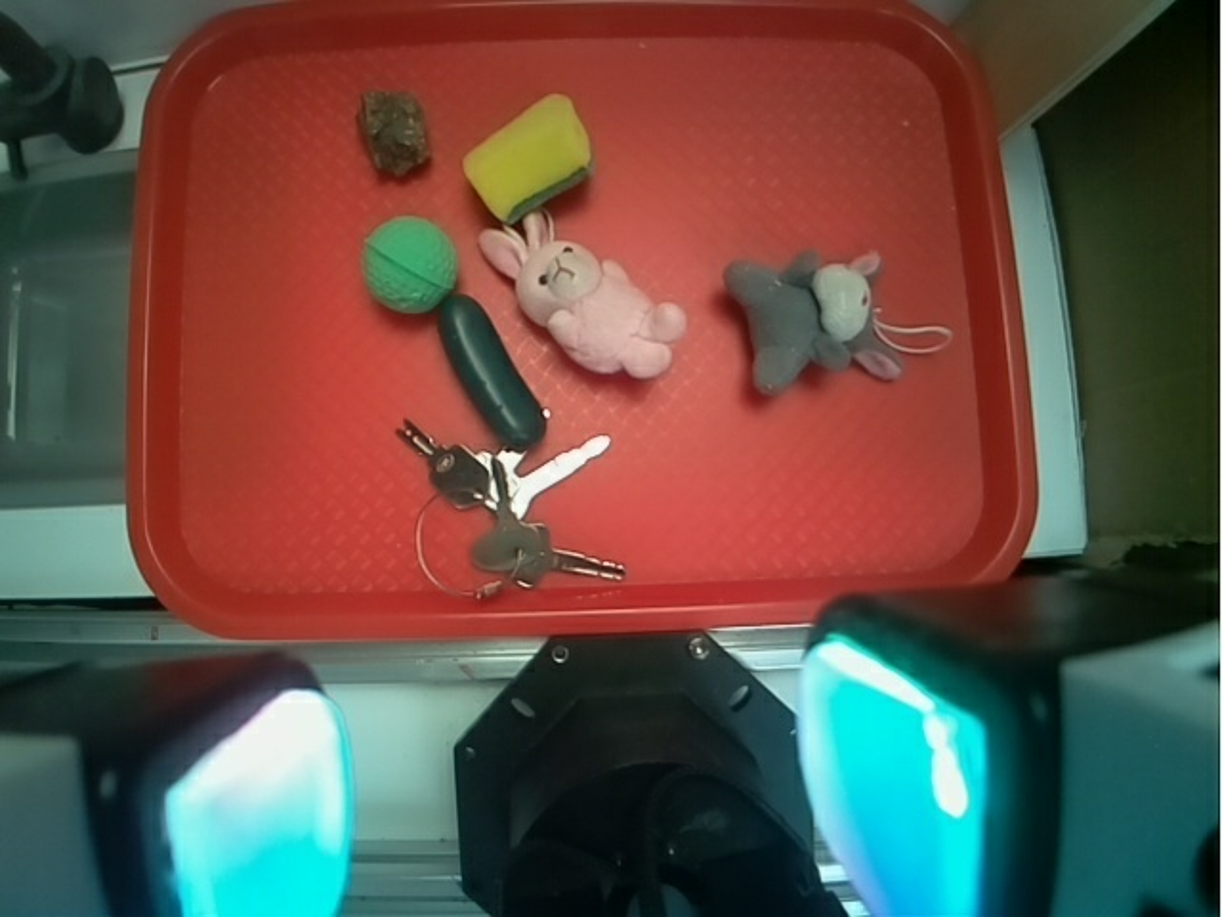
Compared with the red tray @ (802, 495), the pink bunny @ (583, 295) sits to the left in the photo.
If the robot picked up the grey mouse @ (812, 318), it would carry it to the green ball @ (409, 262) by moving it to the left in the frame.
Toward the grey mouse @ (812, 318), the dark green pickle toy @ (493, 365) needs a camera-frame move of 0.141 meters right, 0.022 meters up and 0.002 meters forward.
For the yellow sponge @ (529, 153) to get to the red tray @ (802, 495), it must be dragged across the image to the right.
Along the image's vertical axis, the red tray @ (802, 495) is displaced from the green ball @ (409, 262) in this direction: down.
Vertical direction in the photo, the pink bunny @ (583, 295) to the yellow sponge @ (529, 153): up.
